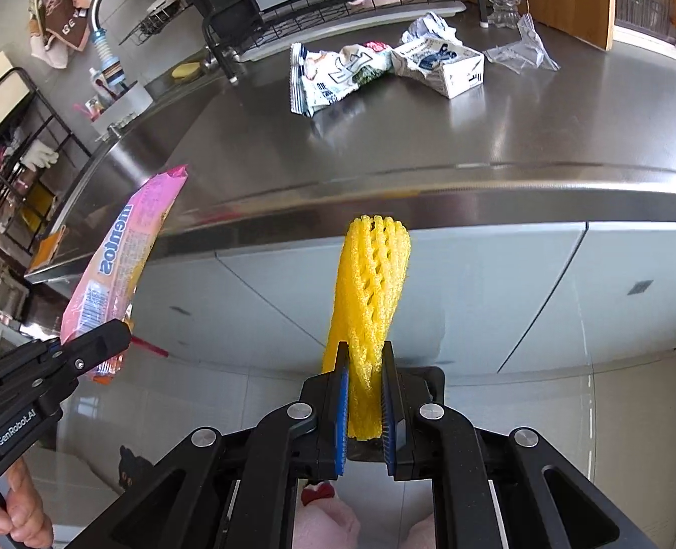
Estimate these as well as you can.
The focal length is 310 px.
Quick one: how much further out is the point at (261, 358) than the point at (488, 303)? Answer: 19.9 inches farther.
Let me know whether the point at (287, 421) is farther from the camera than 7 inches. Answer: No
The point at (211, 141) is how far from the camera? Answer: Roughly 12.5 inches from the viewpoint.
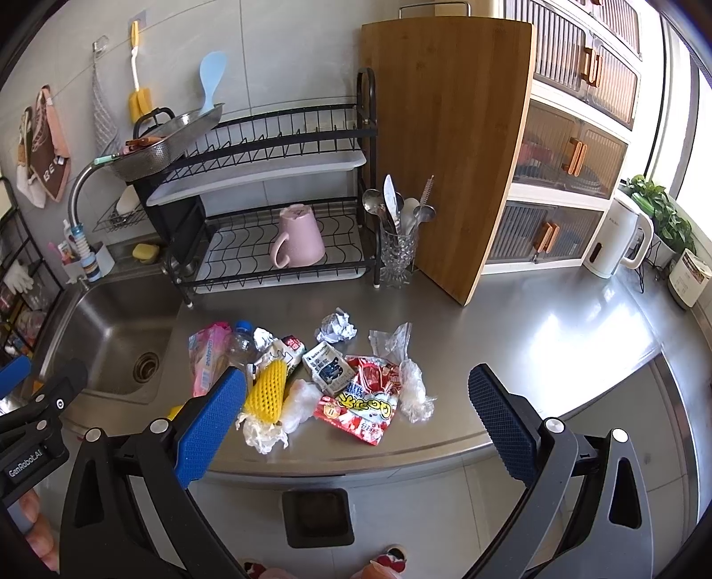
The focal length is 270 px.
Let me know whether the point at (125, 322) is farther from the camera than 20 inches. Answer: Yes
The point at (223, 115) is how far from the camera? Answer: Roughly 18.2 inches from the viewpoint.
